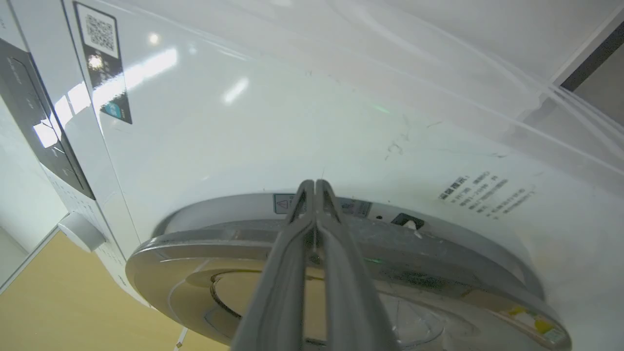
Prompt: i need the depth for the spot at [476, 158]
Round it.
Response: 0.13 m

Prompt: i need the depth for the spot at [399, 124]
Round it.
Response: 0.13 m

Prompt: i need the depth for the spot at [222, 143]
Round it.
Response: 0.15 m

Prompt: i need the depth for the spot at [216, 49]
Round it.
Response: 0.11 m

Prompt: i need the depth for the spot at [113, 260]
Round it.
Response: 0.35 m

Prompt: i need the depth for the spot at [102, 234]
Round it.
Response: 0.29 m

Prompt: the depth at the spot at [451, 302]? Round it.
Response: 0.14 m

